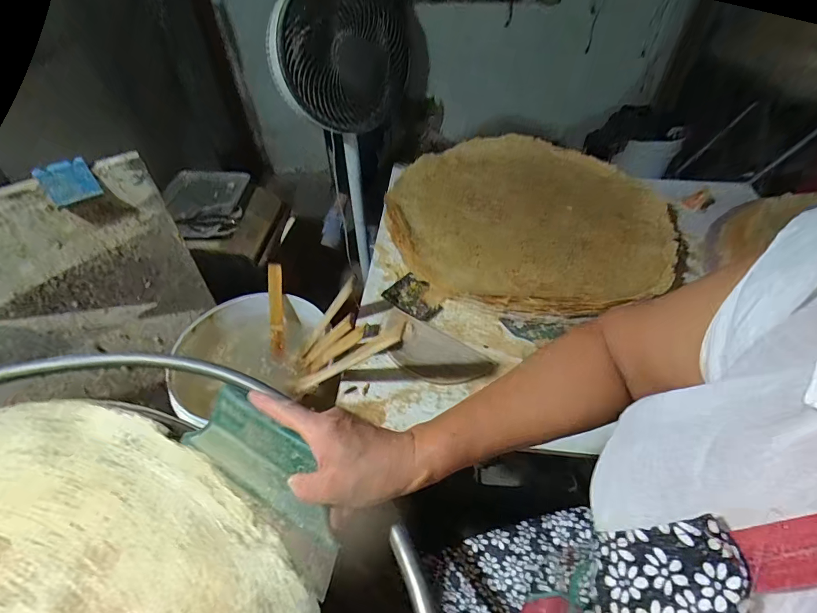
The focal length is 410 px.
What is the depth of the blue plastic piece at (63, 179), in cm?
61.8
